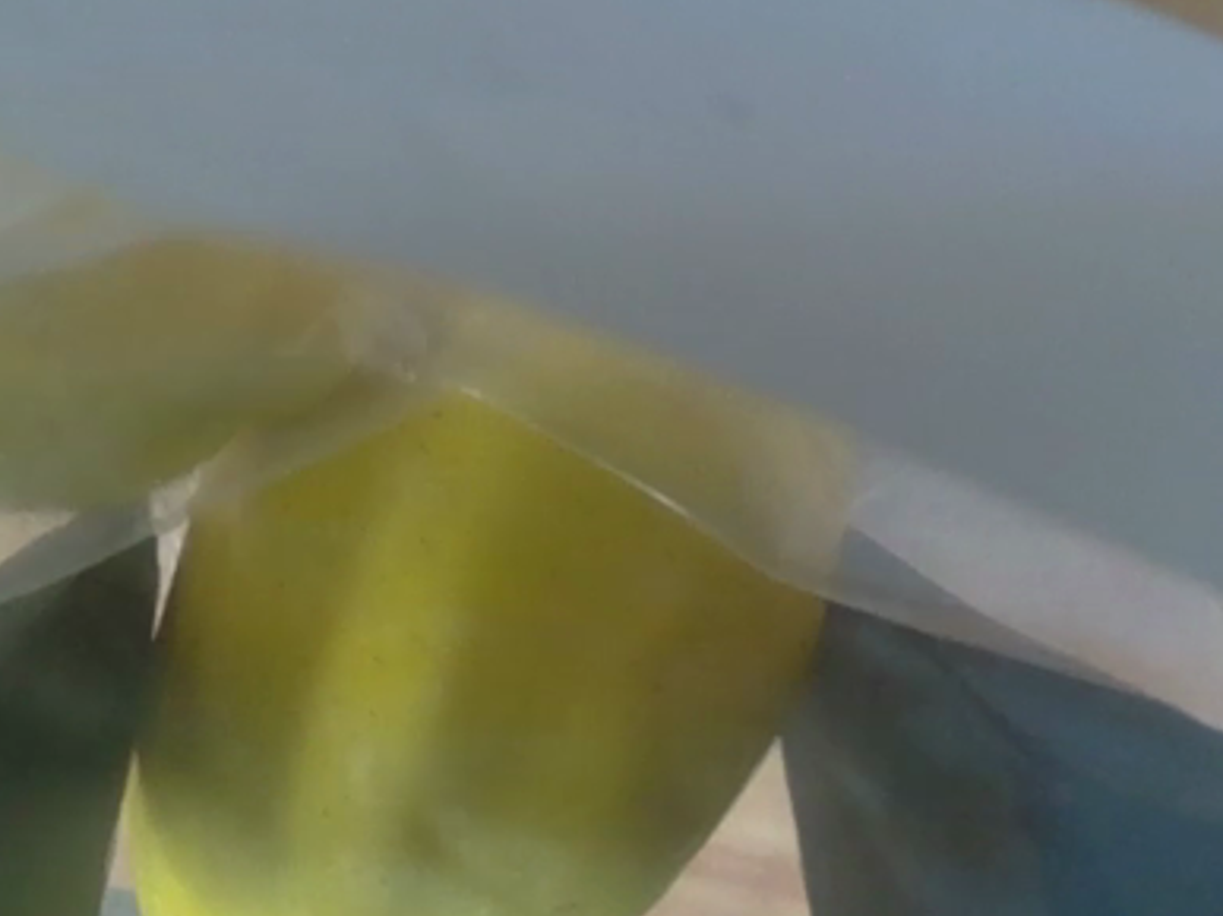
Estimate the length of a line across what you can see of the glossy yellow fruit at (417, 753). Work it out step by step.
True span ≈ 4.9 cm
Edges: (172, 601), (652, 900)
Apparent span = sqrt((652 - 172)^2 + (900 - 601)^2) = 566 px
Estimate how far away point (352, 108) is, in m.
0.124
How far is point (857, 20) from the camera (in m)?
0.116
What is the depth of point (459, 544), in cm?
10.6
